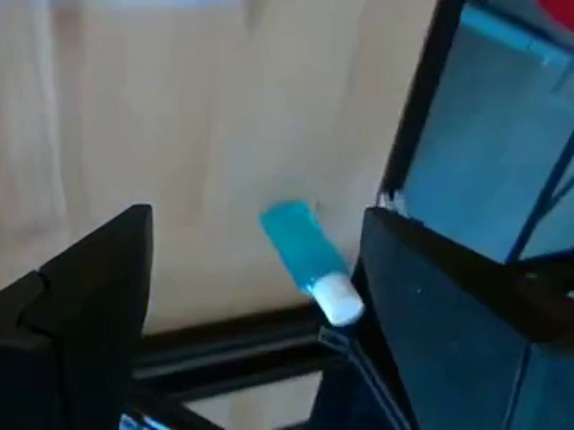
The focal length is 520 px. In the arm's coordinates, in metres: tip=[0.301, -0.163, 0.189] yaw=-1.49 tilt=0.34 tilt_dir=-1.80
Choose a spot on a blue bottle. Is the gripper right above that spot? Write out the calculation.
Blue bottle: pixel (311, 257)
Going straight down, the gripper lands at: (119, 41)
Error right in the picture ~ 0.101 m
Error up in the picture ~ -0.135 m
Picture right, in the arm's axes = (cos(yaw), sin(yaw)) = (cos(-1.49), sin(-1.49)) = (0.081, -0.997)
Picture up, in the arm's axes = (-sin(yaw), cos(yaw)) = (0.997, 0.081)
Move = error right * picture right + error up * picture up = 0.101 * (0.081, -0.997) + (-0.135) * (0.997, 0.081) = (-0.126, -0.112) m
Goal = tip + move = (0.301, -0.163) + (-0.126, -0.112) = (0.175, -0.275) m
Length of the move = sqrt((-0.126)**2 + (-0.112)**2) = 0.169 m
Lined up (within 0.02 m)? 0.169 >= 0.02, so no
